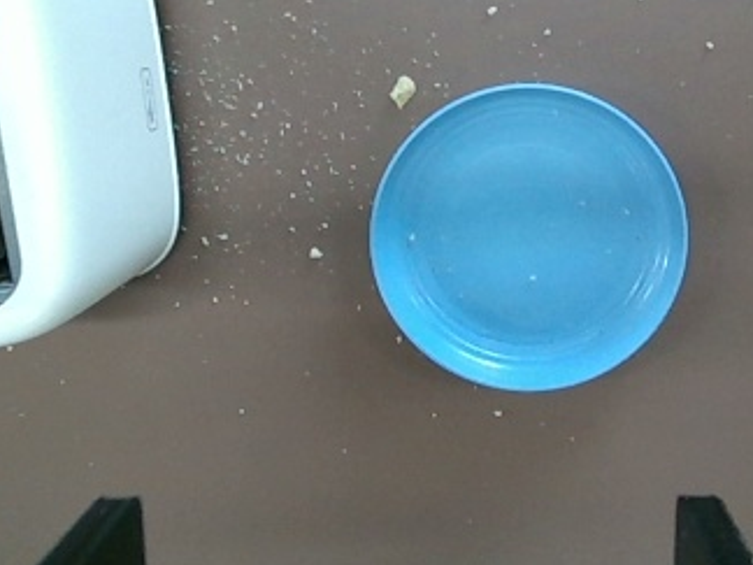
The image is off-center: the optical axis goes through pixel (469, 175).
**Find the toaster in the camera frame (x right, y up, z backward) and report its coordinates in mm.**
(-215, 74, -414)

